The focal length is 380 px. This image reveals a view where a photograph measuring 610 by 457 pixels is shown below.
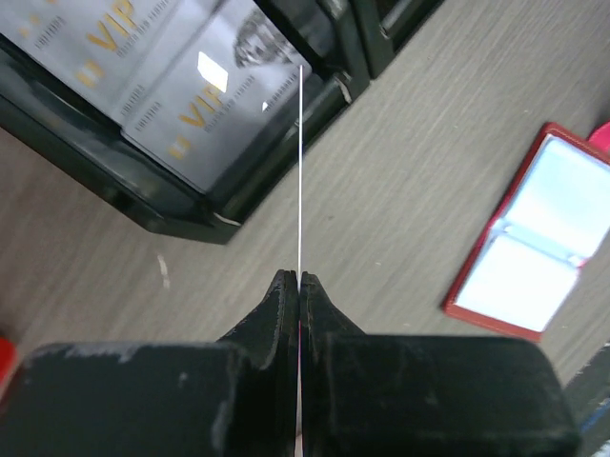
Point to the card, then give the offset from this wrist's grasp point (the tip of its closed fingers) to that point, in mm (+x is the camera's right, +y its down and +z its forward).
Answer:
(212,107), offset (-46, -83, 46)

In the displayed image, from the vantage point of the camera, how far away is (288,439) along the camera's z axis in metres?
0.074

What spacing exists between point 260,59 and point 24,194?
0.153 m

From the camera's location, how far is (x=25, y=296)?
22.8 cm

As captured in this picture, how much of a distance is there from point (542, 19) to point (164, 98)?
0.237 m

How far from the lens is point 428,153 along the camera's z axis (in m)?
0.250

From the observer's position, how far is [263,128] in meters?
0.205

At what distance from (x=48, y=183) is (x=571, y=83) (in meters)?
0.339

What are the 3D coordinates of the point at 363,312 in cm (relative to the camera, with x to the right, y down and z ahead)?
(4.4, 6.2, 28.3)

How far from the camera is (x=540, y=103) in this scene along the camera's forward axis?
255 millimetres

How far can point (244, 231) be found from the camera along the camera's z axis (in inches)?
9.57

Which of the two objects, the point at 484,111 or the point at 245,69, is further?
the point at 484,111

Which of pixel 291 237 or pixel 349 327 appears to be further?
pixel 291 237

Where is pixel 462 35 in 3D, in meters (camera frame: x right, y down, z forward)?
(0.097, -0.120, 0.229)

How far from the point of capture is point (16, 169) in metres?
0.205

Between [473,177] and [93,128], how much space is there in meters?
0.235

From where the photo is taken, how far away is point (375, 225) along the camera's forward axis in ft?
0.854

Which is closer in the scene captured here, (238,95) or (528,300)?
(238,95)
